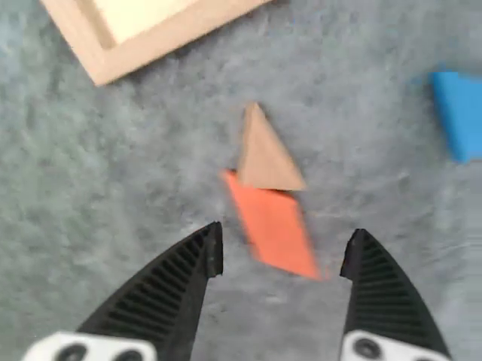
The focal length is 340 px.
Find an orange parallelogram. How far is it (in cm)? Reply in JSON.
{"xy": [273, 223], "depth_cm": 16.5}
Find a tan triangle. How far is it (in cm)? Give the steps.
Location: (265, 154)
Edges: (237, 169), (282, 143)
Apparent size = sqrt((282 - 237)**2 + (169 - 143)**2) = 52 px
Actual size ~ 2.3 cm
Depth = focal length * actual size / apparent size = 340 * 2.3 / 52 = 15.0 cm
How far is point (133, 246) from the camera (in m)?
0.169
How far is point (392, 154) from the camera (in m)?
0.165
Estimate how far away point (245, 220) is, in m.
0.164
